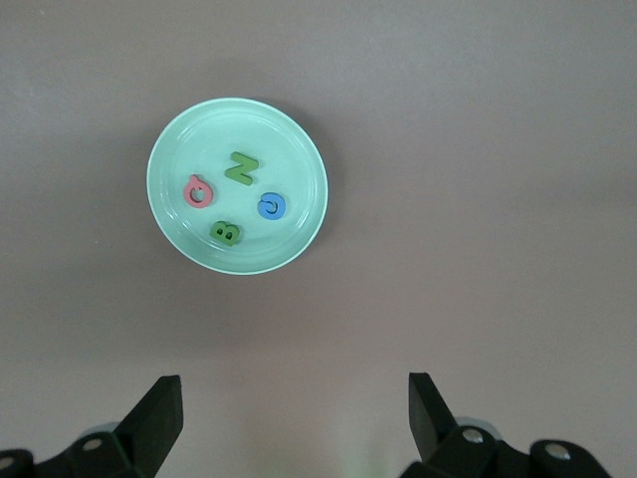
The gripper-frame move from the fingertips to the mint green plate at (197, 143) is 12 centimetres left, 14 centimetres up and 28 centimetres forward.
